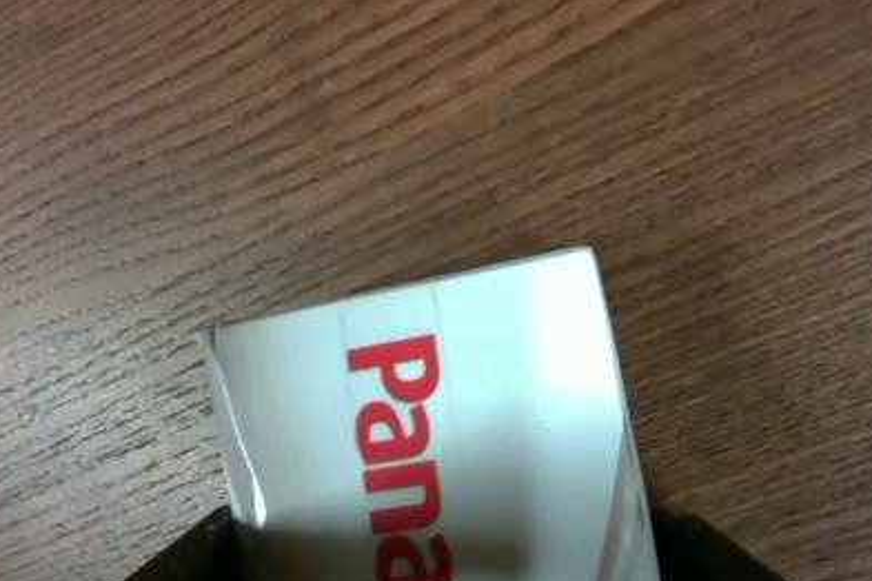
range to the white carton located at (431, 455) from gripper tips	0.03 m
